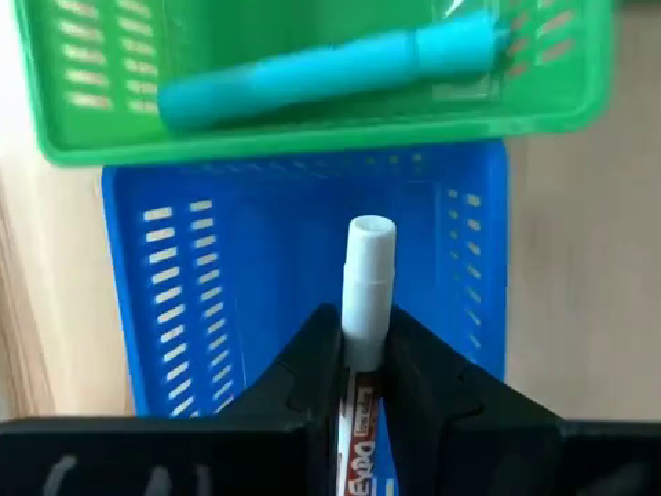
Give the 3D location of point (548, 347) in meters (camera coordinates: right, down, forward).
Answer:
(0.084, 0.038, 0.171)

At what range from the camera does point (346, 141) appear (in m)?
0.11

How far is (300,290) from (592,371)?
4.60 inches

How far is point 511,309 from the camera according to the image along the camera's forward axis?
171 mm

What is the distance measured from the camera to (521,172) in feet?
0.53

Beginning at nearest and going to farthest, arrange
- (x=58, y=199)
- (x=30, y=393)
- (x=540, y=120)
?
1. (x=540, y=120)
2. (x=58, y=199)
3. (x=30, y=393)

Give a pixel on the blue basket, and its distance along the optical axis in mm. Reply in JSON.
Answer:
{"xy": [296, 276], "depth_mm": 183}

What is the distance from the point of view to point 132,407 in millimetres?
213

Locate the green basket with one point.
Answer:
(322, 124)

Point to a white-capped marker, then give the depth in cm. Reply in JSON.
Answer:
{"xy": [369, 269], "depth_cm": 8.2}

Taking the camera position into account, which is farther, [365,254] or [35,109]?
[35,109]

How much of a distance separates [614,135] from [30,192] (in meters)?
0.24

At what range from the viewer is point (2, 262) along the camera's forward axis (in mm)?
213

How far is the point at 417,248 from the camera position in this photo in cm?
17.0

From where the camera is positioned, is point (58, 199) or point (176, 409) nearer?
point (176, 409)

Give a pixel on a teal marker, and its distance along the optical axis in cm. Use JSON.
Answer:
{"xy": [322, 76], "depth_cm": 14.9}

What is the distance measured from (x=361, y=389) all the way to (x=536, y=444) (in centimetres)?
5.3

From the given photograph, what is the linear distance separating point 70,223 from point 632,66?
0.756 feet

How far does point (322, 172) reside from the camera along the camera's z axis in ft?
0.55

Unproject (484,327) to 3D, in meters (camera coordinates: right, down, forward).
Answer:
(0.041, 0.021, 0.119)

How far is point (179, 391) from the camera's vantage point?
0.508 feet
